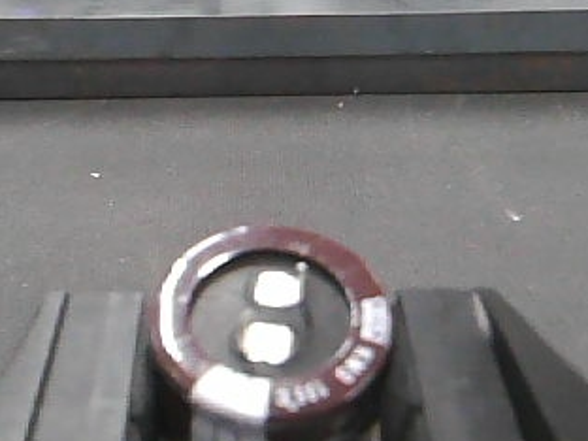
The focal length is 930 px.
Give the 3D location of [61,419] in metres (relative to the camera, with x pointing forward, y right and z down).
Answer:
(0.093, -0.022, 0.019)

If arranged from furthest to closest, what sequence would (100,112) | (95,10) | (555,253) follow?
(95,10), (100,112), (555,253)

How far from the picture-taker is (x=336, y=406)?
0.337 feet

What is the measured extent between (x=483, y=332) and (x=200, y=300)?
0.106ft

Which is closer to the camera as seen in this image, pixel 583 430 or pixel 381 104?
pixel 583 430

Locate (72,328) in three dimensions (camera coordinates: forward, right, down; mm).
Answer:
(106, -25, 12)

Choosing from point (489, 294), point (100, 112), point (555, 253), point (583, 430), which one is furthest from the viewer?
point (100, 112)

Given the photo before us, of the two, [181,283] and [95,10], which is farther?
[95,10]

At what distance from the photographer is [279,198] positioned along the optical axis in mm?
669

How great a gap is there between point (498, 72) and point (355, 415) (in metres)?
0.70

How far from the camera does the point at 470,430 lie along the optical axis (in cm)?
9.3

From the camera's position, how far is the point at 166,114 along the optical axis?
76.2cm

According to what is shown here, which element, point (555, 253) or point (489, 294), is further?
point (555, 253)

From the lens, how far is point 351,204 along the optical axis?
0.66 m

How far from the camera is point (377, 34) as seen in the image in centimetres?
74.7

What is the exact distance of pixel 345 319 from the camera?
109mm

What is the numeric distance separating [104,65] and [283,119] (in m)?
0.16

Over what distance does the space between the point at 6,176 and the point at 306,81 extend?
254mm

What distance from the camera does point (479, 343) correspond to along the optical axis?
10.4cm

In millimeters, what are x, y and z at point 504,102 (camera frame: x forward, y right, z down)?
(775, 175, -98)

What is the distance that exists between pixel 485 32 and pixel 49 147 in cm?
36.0

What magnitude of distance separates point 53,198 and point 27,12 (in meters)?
0.33

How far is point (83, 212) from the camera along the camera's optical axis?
65.8 cm
